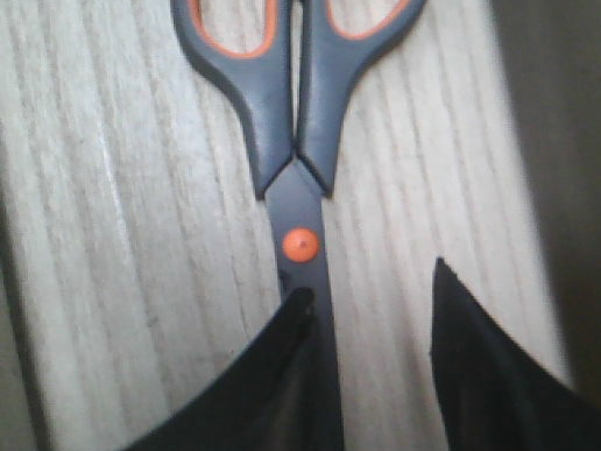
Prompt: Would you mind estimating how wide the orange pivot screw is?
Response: ~0.010 m

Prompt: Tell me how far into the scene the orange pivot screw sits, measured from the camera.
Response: ~0.162 m

